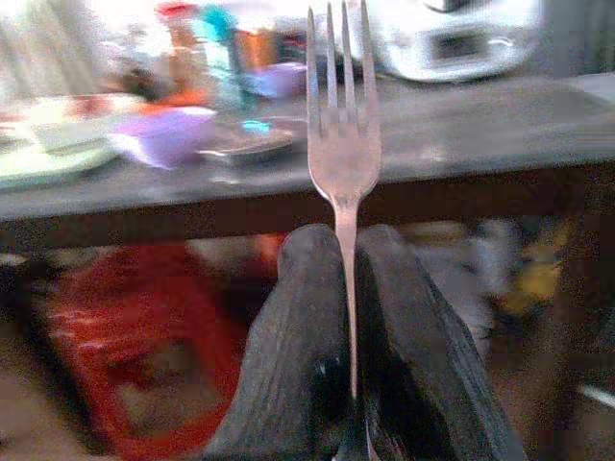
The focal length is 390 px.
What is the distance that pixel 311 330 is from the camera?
0.202ft

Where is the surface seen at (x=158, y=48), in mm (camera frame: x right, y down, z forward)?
(-390, -468, 1024)

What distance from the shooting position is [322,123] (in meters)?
0.120

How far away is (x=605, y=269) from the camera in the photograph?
1.647ft

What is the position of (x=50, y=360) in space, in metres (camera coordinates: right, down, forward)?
(-0.575, 0.302, 0.876)

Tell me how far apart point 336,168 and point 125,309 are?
817 millimetres

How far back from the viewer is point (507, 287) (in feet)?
3.010

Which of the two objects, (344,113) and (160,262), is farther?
(160,262)

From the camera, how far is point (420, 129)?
551 millimetres

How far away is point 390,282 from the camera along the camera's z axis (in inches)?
2.78

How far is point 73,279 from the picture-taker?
89.5 cm

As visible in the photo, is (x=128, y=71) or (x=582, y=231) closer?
(x=582, y=231)

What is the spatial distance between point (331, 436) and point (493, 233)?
0.993m

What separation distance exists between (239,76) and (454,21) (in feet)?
1.473

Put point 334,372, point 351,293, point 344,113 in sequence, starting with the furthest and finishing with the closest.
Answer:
point 344,113 → point 351,293 → point 334,372

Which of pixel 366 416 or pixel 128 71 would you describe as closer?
pixel 366 416

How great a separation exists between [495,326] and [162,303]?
801 mm

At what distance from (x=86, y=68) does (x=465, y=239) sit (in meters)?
1.199

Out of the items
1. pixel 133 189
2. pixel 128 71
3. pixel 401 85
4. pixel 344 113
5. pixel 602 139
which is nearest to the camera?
pixel 344 113

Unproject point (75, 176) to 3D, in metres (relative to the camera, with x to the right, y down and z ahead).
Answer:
(-0.361, -0.078, 0.609)

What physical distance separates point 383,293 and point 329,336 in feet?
0.044

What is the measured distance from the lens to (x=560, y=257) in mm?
533

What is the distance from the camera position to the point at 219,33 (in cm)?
79.6
